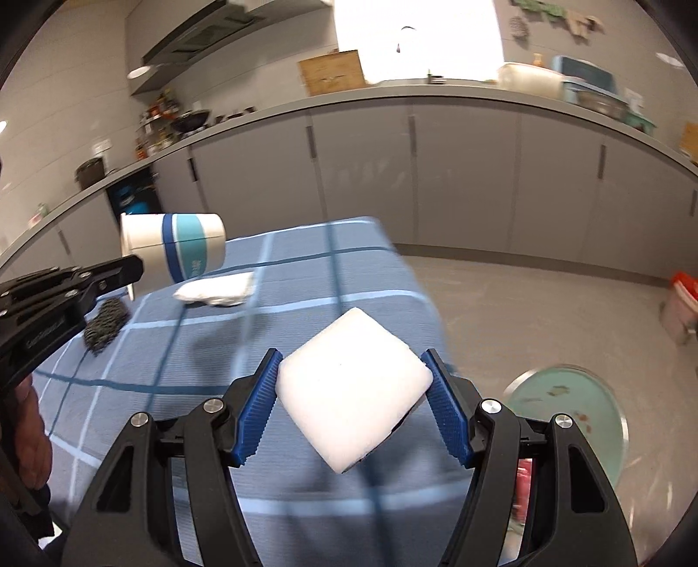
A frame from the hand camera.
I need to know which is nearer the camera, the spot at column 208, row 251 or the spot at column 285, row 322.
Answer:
The spot at column 208, row 251
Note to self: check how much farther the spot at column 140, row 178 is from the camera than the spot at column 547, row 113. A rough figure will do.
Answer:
78 centimetres
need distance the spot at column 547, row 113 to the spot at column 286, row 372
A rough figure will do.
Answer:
117 centimetres
